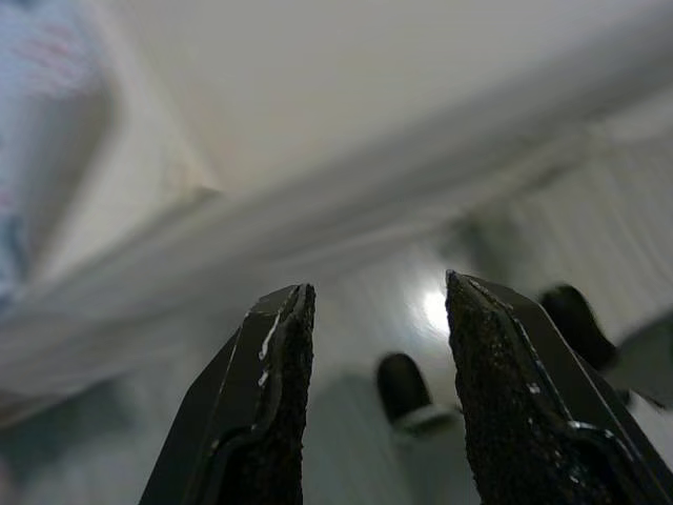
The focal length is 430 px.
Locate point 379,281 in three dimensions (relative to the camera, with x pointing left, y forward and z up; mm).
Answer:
(-62, 645, -42)

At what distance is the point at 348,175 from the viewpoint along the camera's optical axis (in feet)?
0.79

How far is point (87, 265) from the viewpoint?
0.21 m

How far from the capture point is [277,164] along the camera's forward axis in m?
0.23

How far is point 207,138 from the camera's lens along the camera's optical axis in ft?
0.74

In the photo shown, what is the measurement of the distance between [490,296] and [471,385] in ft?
0.07

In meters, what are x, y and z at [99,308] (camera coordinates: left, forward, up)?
(0.137, 0.245, -0.032)

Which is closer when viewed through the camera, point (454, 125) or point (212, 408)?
point (212, 408)

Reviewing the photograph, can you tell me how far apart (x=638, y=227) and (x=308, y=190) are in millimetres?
607

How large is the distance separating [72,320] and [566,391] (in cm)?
26.2

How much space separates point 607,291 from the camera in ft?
2.03

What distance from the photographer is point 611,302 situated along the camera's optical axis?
2.021ft

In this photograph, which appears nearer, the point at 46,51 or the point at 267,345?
the point at 267,345

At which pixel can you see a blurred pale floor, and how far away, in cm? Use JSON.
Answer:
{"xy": [589, 210], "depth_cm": 63.6}

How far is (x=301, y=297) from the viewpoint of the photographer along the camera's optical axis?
0.10m

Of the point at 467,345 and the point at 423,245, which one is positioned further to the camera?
the point at 423,245

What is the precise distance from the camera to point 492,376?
7.8cm
